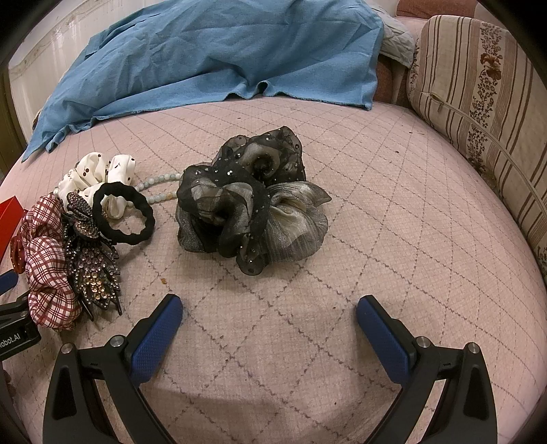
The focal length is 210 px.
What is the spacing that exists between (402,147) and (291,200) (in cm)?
22.9

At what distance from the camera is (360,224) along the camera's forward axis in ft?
0.47

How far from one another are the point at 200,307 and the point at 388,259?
121 millimetres

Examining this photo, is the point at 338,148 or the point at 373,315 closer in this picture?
the point at 373,315

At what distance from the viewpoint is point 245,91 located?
1.042ft

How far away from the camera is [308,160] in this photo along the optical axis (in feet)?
0.62

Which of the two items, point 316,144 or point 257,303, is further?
point 316,144

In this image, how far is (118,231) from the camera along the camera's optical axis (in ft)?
0.36

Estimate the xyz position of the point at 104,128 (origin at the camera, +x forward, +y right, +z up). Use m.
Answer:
(0.285, -0.339, 0.219)

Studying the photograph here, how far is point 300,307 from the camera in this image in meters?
0.11

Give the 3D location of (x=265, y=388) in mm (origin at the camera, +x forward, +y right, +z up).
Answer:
(80, -2, -72)

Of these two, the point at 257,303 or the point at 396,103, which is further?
the point at 396,103

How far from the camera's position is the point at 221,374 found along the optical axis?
0.08 meters

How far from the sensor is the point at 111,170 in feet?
0.45

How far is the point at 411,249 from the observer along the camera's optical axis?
0.13 m

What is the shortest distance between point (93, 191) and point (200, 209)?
0.380 feet

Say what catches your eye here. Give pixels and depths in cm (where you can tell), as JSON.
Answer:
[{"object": "black hair tie", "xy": [123, 215]}, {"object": "rhinestone hair clip", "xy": [92, 266], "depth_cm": 9.2}, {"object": "striped floral cushion", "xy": [479, 102]}, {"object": "pale bead bracelet", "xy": [157, 184]}, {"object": "plaid scrunchie", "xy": [48, 266]}]

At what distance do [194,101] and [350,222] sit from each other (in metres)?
0.35
